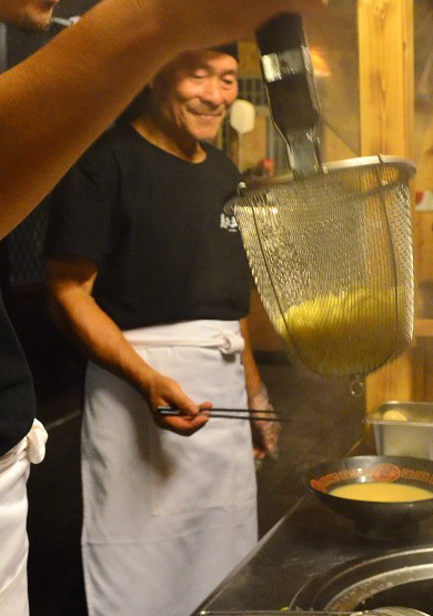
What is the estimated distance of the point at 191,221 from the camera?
2289 millimetres

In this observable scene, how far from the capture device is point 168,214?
225cm

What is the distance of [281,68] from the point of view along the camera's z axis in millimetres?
818

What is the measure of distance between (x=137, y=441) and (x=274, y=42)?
1606mm

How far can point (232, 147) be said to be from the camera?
3.67 m

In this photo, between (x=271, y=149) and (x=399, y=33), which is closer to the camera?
(x=399, y=33)

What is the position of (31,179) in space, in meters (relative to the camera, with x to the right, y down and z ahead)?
(-0.20, -0.14, 0.93)

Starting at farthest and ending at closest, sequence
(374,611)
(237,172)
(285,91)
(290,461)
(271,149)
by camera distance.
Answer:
(290,461)
(271,149)
(237,172)
(374,611)
(285,91)

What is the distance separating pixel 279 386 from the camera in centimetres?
561

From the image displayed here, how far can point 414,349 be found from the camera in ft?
9.32

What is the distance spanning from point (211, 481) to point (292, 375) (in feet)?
10.5

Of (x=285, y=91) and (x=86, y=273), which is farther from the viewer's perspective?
(x=86, y=273)

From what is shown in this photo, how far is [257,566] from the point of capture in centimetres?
152

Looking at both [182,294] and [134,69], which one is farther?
[182,294]

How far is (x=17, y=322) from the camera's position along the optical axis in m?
1.83

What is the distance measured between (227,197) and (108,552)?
96cm

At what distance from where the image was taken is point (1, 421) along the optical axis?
1.25 metres

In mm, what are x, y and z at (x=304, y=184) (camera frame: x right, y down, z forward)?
(99, -138, 964)

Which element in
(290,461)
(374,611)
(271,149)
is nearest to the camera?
(374,611)

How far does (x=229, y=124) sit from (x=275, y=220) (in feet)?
8.71

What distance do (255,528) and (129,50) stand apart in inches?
78.6

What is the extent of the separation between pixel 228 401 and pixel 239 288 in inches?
12.5

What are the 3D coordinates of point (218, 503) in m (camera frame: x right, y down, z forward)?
(0.00, 0.53, 2.42)
